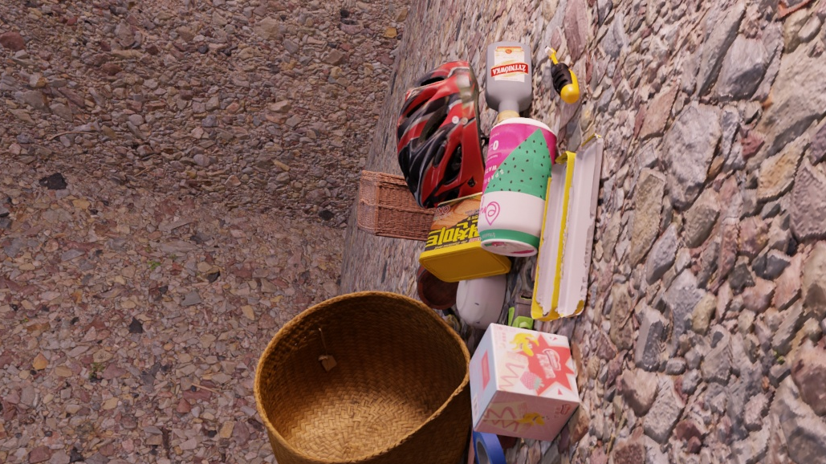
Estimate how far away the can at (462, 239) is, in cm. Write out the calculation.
Endpoints: (419, 260), (510, 261)
Real size ~ 13.2 cm
Apparent size = sqrt((510 - 419)**2 + (261 - 260)**2) = 91 px
Focal length ~ 740 px
Depth = focal length * real size / apparent size = 740 * 13.2 / 91 = 107.3 cm
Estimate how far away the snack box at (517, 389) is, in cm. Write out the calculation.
Endpoints: (524, 329), (524, 438)
Real size ~ 11.9 cm
Apparent size = 438 - 329 = 109 px
Depth = focal length * real size / apparent size = 740 * 11.9 / 109 = 80.8 cm
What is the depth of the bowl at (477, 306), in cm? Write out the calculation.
Endpoints: (484, 277), (484, 330)
Real size ~ 7.9 cm
Apparent size = 330 - 277 = 53 px
Depth = focal length * real size / apparent size = 740 * 7.9 / 53 = 110.3 cm
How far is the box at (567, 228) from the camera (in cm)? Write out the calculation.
Endpoints: (590, 138), (567, 317)
Real size ~ 21.0 cm
Apparent size = sqrt((590 - 567)**2 + (317 - 138)**2) = 180 px
Depth = focal length * real size / apparent size = 740 * 21.0 / 180 = 86.3 cm
